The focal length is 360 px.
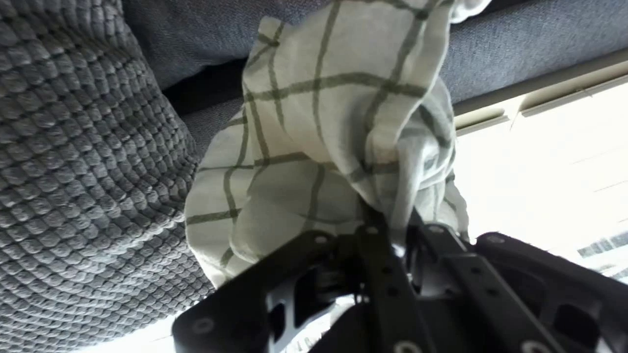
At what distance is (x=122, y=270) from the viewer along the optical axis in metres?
0.304

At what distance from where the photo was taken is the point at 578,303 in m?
0.097

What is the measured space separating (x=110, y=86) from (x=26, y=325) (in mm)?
197

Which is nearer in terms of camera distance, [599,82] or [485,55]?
[485,55]

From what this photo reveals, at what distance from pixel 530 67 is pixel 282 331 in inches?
22.48

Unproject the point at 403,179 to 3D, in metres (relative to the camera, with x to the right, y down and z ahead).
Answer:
(0.032, 0.001, 0.134)

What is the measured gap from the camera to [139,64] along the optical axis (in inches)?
11.35

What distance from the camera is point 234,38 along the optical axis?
350 mm

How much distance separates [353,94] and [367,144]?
20 millimetres

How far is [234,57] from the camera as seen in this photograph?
14.84 inches

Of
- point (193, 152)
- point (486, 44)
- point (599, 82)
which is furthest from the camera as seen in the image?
point (599, 82)

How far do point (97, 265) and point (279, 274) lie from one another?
0.794 feet

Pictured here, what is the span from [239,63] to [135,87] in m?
0.140

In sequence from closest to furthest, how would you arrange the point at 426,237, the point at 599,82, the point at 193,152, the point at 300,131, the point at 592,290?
1. the point at 592,290
2. the point at 426,237
3. the point at 300,131
4. the point at 193,152
5. the point at 599,82

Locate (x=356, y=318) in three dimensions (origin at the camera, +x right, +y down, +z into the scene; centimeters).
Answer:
(1.0, 3.4, 8.8)

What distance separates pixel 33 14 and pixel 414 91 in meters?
0.218

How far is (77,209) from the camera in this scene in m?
0.246

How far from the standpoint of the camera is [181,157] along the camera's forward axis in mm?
339

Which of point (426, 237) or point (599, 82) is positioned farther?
point (599, 82)

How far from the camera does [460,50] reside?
459 millimetres

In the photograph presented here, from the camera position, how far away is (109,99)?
0.257 meters

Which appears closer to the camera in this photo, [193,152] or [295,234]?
[295,234]

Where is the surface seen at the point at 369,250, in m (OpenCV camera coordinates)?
(0.016, 0.022, 0.110)
